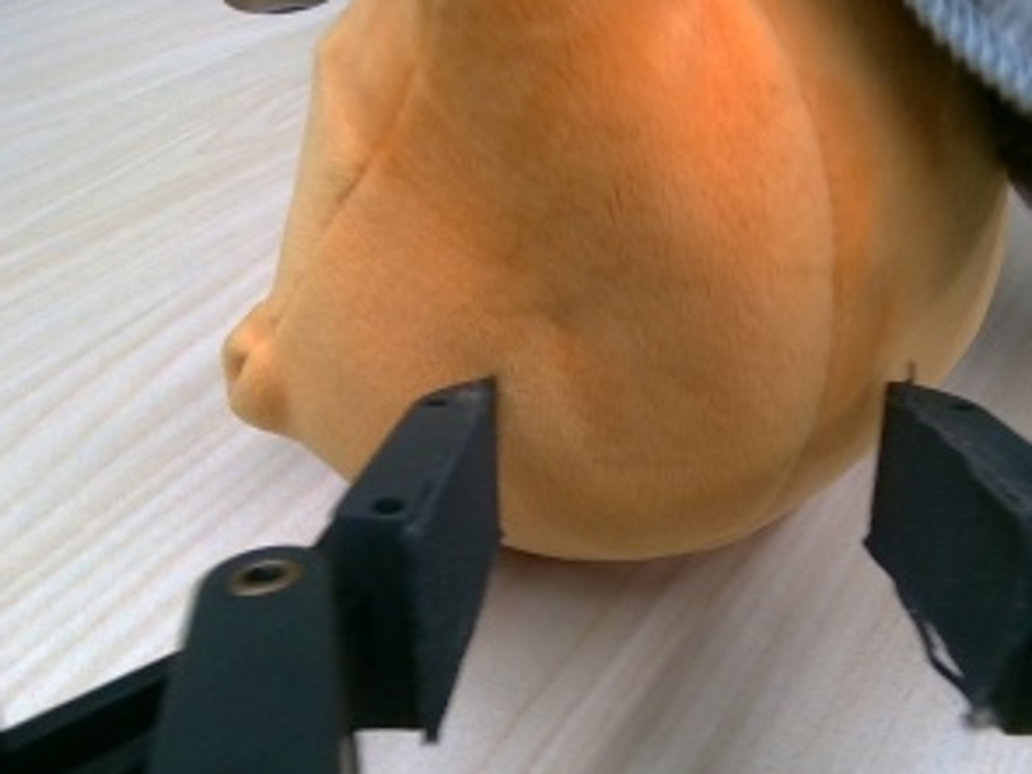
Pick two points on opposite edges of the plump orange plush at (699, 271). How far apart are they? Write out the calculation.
Actual size ~ 11.3 cm
Edge pixels: (278, 271), (995, 271)
Size in pixels = 995 - 278 = 717 px
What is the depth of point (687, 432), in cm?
11.6
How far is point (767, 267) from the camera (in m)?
0.089
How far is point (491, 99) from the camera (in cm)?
8.4
